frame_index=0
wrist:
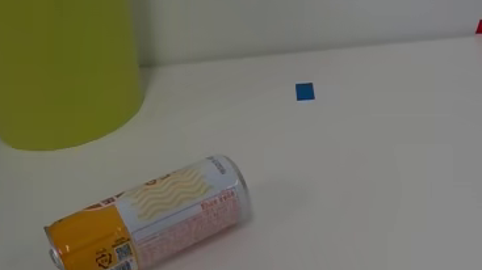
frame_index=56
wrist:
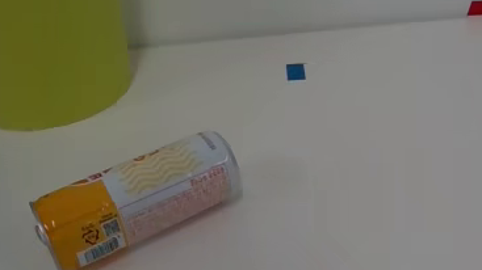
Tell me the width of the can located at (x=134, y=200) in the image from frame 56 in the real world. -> 5.4 centimetres
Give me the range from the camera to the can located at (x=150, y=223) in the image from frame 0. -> 33.4 centimetres
